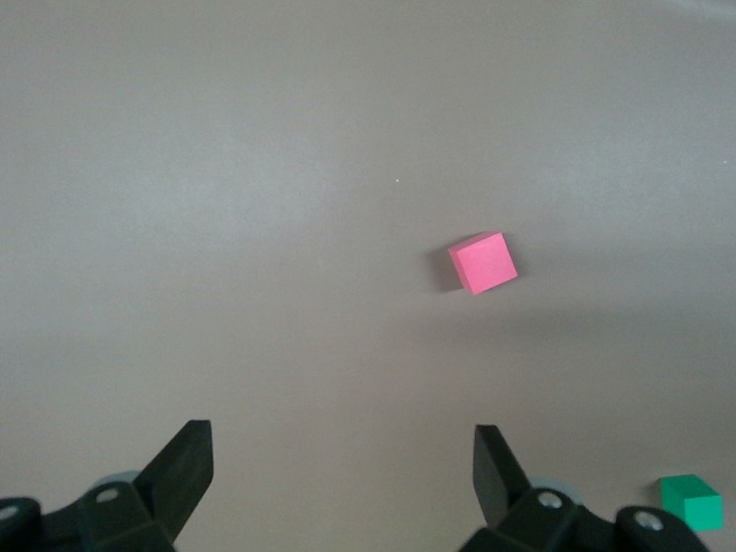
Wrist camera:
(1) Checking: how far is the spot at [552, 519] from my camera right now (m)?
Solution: It's roughly 0.098 m from the lens.
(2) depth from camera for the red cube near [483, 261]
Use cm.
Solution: It's 54.6 cm away.
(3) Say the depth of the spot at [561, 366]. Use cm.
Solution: Around 62.4 cm.
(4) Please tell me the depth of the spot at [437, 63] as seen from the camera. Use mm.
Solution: Looks like 572 mm.
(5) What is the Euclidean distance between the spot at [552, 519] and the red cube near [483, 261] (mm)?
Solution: About 465 mm apart.
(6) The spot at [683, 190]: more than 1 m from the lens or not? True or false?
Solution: false
